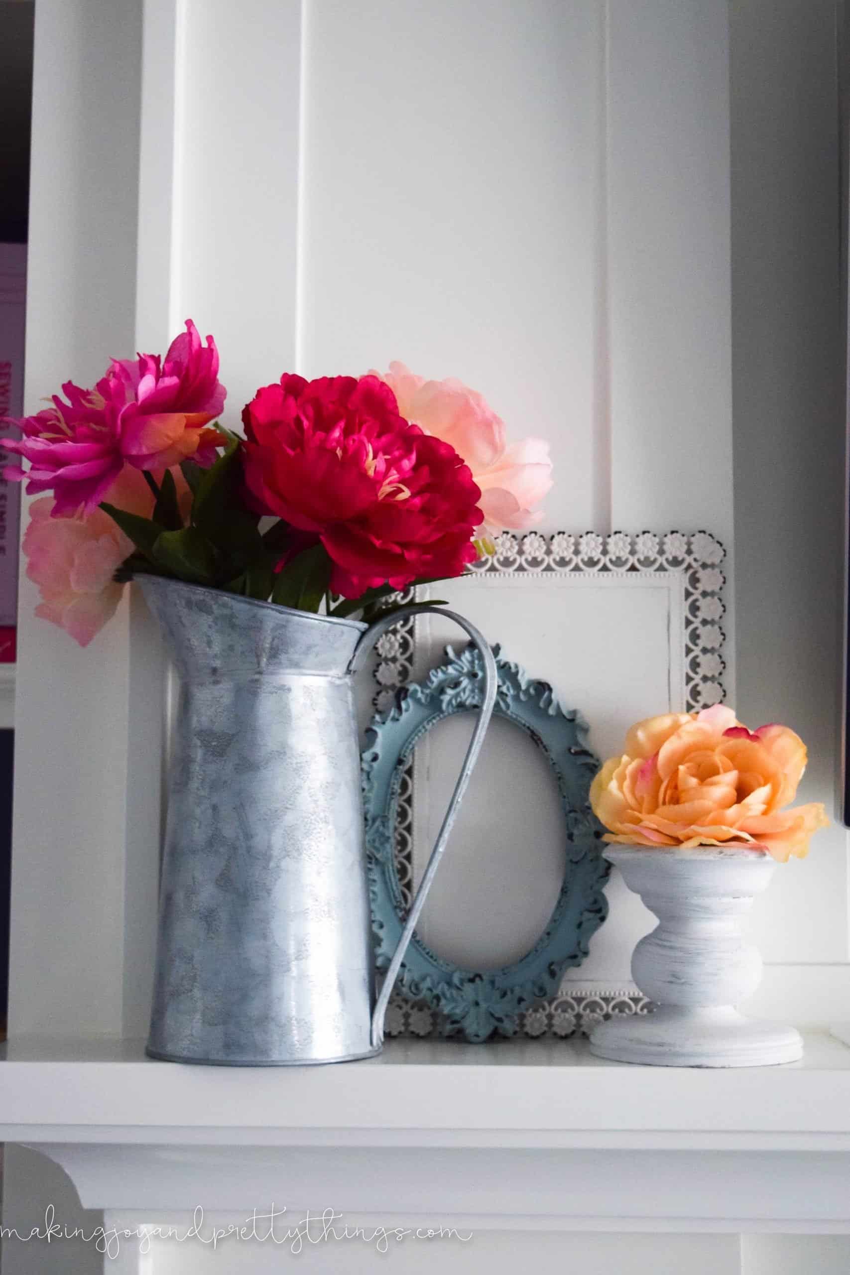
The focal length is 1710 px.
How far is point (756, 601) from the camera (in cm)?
106.0
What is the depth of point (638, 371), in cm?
101.7
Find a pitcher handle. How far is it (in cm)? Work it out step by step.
Position in the image: (456, 793)
Opposite edges: (380, 1046), (445, 609)
Span in the image = √((445 - 380)² + (1046 - 609)²) = 442 px
Real span ≈ 23.3 cm
Depth = focal length · real span / span in the image = 1710 · 23.3 / 442 = 90.1 cm
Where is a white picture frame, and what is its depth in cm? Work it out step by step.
Position in the image: (596, 668)
Opposite edges: (428, 1032), (612, 534)
Span in the image = √((612 - 428)² + (1032 - 534)²) = 531 px
Real span ≈ 30.8 cm
Depth = focal length · real span / span in the image = 1710 · 30.8 / 531 = 99.2 cm
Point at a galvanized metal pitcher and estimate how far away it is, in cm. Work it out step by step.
Position in the image: (269, 836)
Opposite edges: (269, 603), (269, 1062)
Span in the image = 1062 - 603 = 459 px
Real span ≈ 23.8 cm
Depth = focal length · real span / span in the image = 1710 · 23.8 / 459 = 88.7 cm
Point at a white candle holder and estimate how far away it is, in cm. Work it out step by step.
Position in the image: (695, 963)
Opposite edges: (692, 850), (700, 1065)
Span in the image = √((700 - 692)² + (1065 - 850)²) = 215 px
Real span ≈ 11.3 cm
Depth = focal length · real span / span in the image = 1710 · 11.3 / 215 = 89.9 cm
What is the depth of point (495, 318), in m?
1.02
